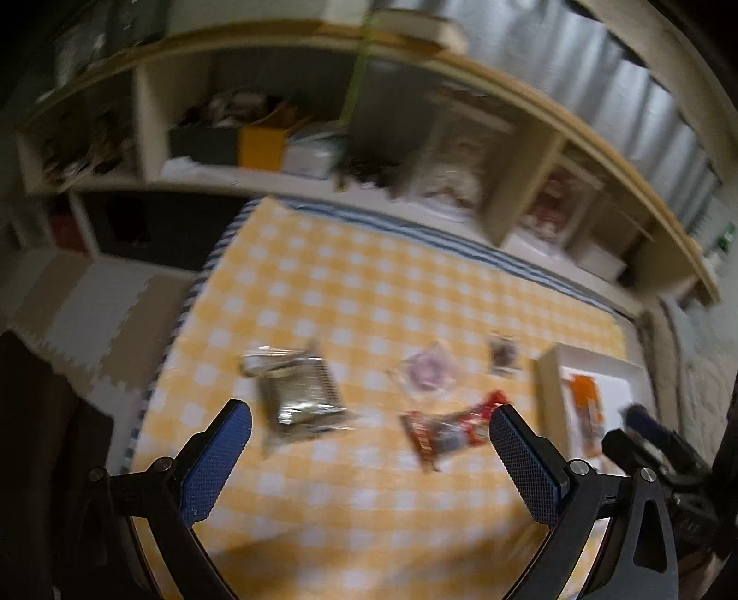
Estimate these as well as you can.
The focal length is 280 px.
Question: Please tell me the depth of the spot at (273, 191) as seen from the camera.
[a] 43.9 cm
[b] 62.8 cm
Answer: [a] 43.9 cm

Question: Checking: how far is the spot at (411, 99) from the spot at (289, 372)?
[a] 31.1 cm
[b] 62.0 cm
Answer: [b] 62.0 cm

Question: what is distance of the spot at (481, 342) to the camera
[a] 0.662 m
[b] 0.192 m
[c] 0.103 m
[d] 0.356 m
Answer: [d] 0.356 m

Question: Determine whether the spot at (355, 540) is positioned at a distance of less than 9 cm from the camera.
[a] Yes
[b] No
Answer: [b] No

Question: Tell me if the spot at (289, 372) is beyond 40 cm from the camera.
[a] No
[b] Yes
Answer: [a] No

